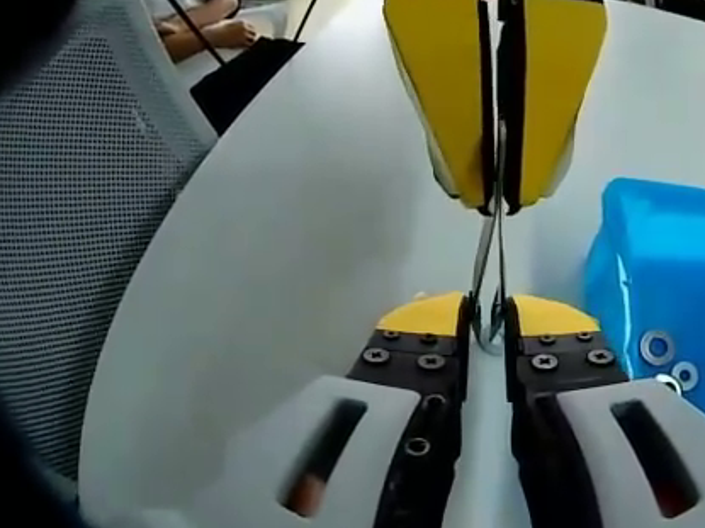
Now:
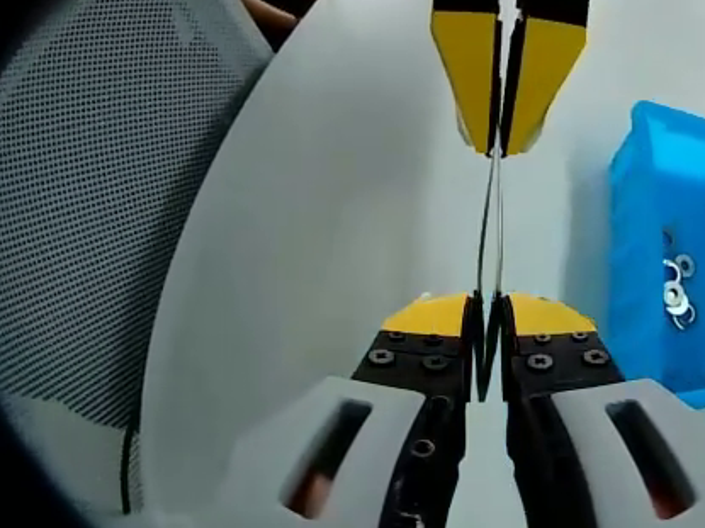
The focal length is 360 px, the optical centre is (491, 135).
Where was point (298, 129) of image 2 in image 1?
[225, 223]
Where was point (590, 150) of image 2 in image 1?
[559, 243]
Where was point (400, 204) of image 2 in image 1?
[319, 316]
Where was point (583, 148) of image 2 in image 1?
[550, 241]
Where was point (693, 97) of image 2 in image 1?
[689, 159]
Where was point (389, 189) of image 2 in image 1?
[310, 298]
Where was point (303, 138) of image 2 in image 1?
[229, 233]
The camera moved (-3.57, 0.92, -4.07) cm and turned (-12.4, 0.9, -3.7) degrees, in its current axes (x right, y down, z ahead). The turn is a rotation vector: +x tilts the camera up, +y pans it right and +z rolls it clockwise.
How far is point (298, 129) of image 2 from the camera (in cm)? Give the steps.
Match in image 1: (225, 223)
Lens distortion: too large to triangulate
Estimated depth ≈ 20.8 cm
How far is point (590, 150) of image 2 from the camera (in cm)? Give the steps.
Match in image 1: (559, 243)
Lens distortion: small
With the camera's turn undone = (559, 243) rotated by (12.4, -0.9, 3.7) degrees = (546, 166)
Shift in x = 546 - 590 = -44 px
Pixels from centre = 546 - 491 = 55 px
Depth = (focal length · move right - pixels from centre · move ahead) / shift = (360 · (-3.57) - 55 · (-4.07)) / (-44) = (-1285.2 - (-223.85)) / (-44) = -1061.35 / (-44) = 24.1 cm
